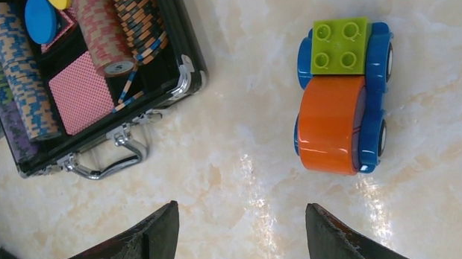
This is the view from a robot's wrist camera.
the small colourful toy at (345, 50) size along longest axis (inches)	3.6
the small colourful toy at (345, 50) z distance from camera (inches)	7.5
